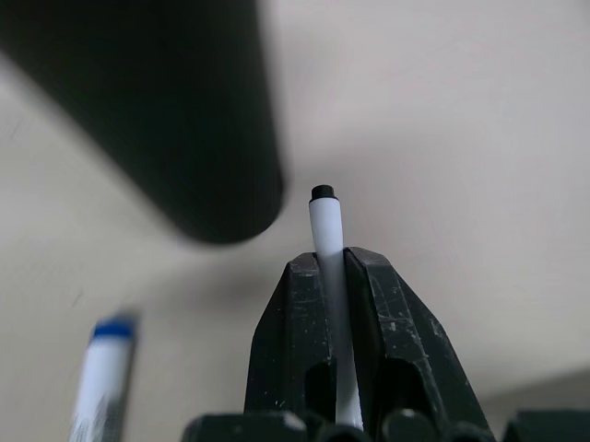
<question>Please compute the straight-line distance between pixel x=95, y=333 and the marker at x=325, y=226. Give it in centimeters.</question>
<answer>10.6 centimeters</answer>
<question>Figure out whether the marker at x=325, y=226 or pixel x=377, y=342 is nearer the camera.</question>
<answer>pixel x=377, y=342</answer>
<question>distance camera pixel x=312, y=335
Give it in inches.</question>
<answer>2.5 inches</answer>
